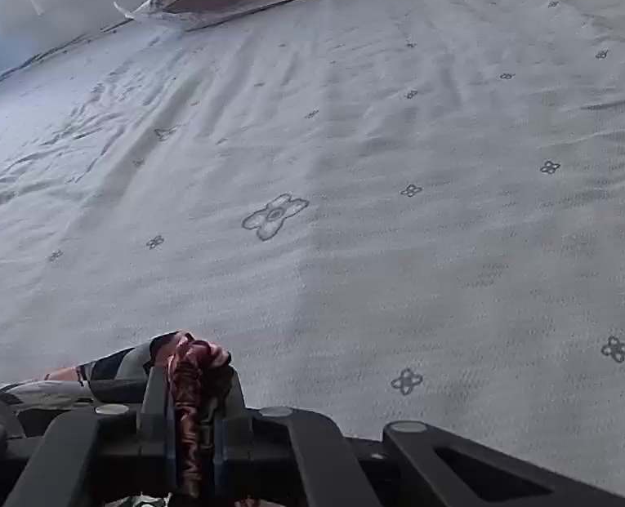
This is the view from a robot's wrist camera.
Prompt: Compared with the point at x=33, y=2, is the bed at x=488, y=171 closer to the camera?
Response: yes

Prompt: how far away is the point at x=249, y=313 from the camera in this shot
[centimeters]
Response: ~29.7 cm

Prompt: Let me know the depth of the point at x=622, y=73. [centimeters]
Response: ~39.1 cm

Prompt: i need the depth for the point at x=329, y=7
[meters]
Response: ~0.868 m

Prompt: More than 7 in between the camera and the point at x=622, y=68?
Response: yes

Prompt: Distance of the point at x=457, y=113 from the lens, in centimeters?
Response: ~42.1 cm

